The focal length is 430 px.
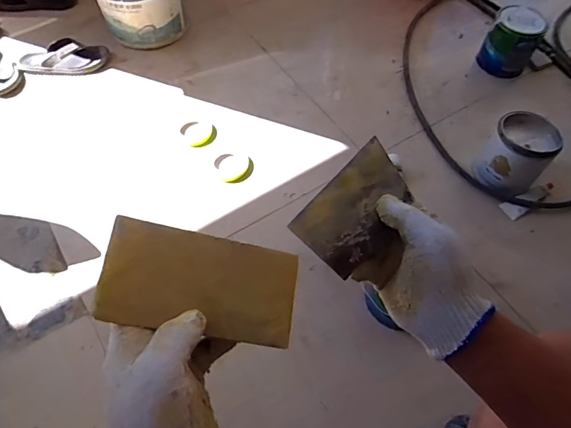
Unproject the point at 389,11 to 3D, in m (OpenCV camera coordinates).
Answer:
(0.440, -0.855, 1.816)

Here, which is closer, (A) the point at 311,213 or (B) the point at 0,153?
(A) the point at 311,213

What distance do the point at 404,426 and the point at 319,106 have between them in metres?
0.903

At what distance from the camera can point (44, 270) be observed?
3.316ft

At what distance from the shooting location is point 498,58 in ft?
4.669

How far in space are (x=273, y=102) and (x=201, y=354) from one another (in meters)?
1.083

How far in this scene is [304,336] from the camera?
0.915 metres

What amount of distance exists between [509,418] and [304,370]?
0.545 meters

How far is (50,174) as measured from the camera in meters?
1.169

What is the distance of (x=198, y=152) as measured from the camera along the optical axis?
1.211m

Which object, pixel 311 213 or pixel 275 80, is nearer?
pixel 311 213

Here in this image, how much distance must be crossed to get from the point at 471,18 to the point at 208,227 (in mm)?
1147

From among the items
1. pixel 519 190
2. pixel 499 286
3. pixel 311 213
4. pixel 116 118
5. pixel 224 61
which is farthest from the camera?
pixel 224 61

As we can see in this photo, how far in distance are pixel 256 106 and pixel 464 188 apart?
26.19 inches

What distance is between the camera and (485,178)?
116.3 cm

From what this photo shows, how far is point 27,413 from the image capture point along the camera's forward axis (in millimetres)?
855

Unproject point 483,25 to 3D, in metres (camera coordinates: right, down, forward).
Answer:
(0.675, -0.644, 1.465)

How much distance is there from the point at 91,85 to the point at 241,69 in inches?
18.39

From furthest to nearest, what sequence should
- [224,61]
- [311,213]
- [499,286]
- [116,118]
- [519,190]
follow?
[224,61], [116,118], [519,190], [499,286], [311,213]

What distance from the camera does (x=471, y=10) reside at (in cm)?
147.1

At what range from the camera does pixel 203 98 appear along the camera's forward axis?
1.327 meters

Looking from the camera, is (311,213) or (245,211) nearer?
(311,213)

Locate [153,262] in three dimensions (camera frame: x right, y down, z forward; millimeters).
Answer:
(-108, 40, 353)
